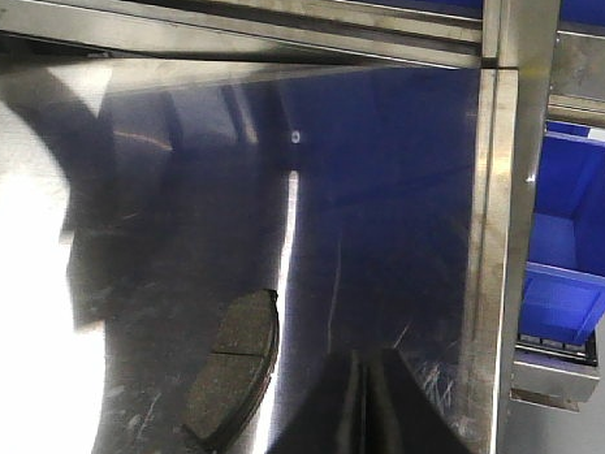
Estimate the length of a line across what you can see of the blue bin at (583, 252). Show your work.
Real size ≈ 36.7 cm
Edges: (572, 342), (598, 142)
Size in pixels = √((598 - 572)² + (342 - 142)²) = 202 px
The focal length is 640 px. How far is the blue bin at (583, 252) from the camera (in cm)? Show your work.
Distance from the camera = focal length × real size / size in pixels = 640 × 36.7 / 202 = 116.3 cm
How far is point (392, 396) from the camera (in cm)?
9.7
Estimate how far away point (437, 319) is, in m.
0.39
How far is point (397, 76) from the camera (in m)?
0.60
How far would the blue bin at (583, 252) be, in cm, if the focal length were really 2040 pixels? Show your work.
Distance from the camera = focal length × real size / size in pixels = 2040 × 36.7 / 202 = 370.6 cm
